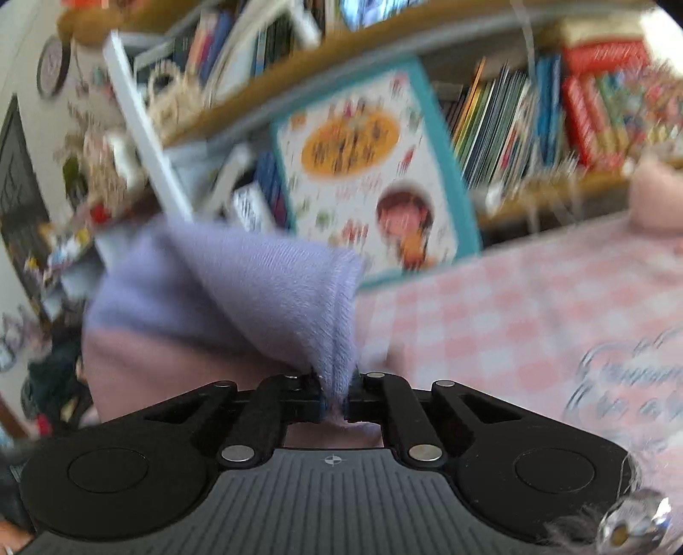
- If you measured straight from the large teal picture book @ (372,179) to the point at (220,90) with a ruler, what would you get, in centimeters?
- 25.3 cm
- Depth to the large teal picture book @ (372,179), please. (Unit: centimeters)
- 39.4 cm
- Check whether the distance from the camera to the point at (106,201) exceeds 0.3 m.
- yes
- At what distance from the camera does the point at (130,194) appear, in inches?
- 21.5 in
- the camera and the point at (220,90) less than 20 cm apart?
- no
